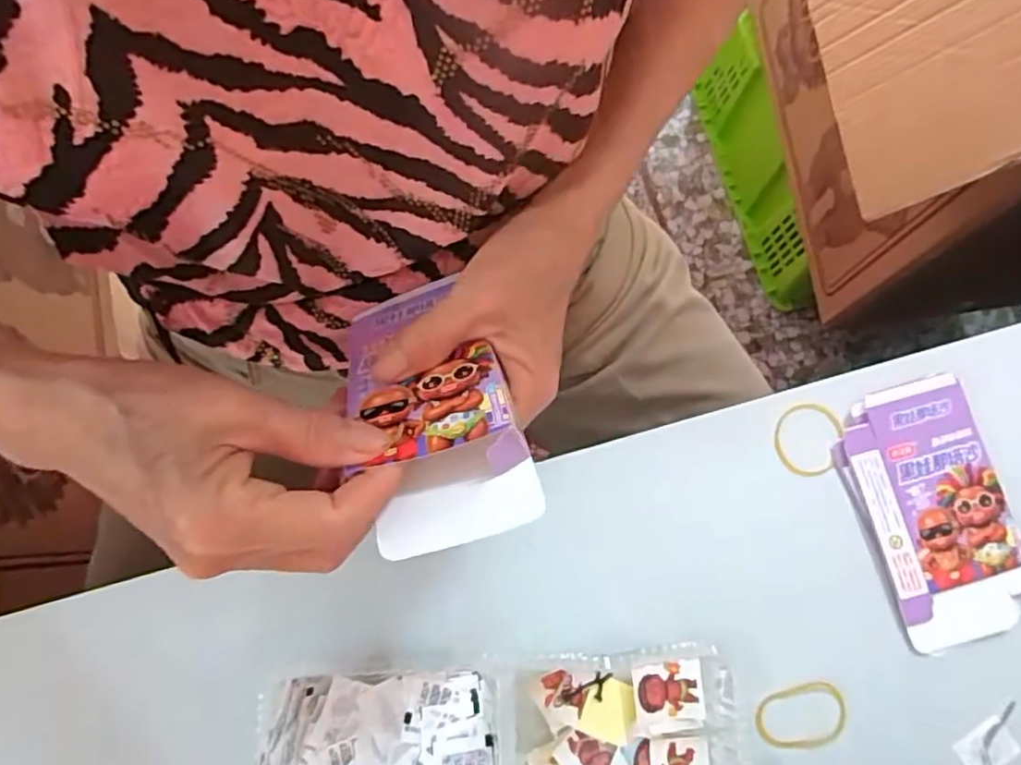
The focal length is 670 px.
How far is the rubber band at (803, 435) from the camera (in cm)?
40.8
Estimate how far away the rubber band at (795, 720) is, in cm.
37.6
